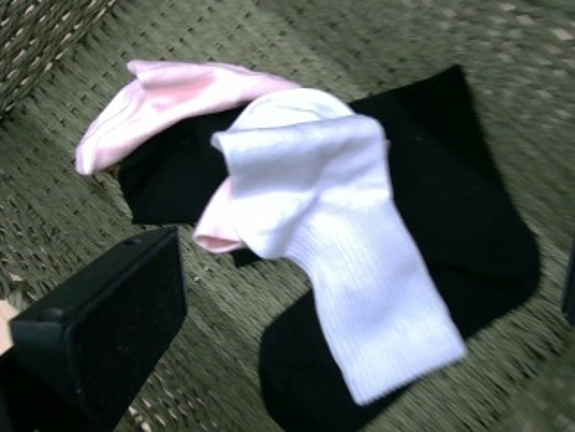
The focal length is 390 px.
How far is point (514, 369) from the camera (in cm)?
22.1
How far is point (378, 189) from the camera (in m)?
0.210
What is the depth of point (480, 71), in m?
0.219
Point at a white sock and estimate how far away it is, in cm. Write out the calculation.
Position in the image: (317, 216)
Opposite edges: (276, 92), (389, 391)
Apparent size = sqrt((389 - 276)^2 + (391 - 92)^2) = 320 px
True size: about 18.2 cm
Depth = focal length * true size / apparent size = 390 * 18.2 / 320 = 22.2 cm
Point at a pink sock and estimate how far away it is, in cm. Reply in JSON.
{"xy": [176, 92], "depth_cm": 22.3}
